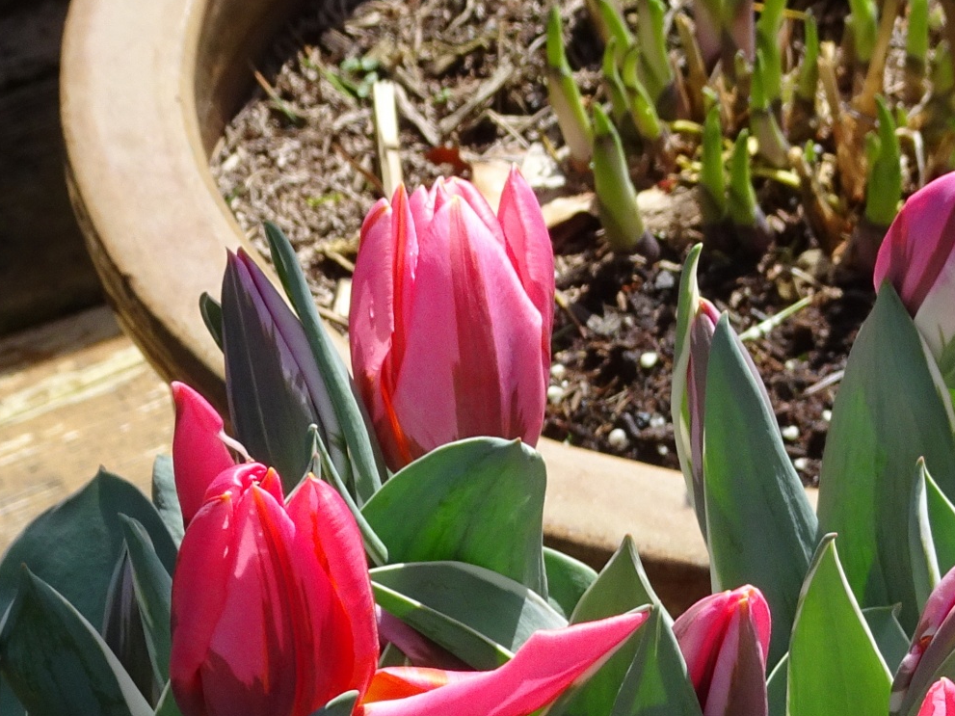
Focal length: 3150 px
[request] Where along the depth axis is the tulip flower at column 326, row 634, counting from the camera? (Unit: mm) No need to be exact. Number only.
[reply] 545
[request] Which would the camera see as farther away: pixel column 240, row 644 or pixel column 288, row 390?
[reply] pixel column 288, row 390
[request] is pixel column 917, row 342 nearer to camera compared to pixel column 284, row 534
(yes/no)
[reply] No
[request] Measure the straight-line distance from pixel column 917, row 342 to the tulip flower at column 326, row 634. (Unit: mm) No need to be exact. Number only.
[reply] 178
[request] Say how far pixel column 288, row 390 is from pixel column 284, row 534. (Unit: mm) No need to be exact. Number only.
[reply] 123
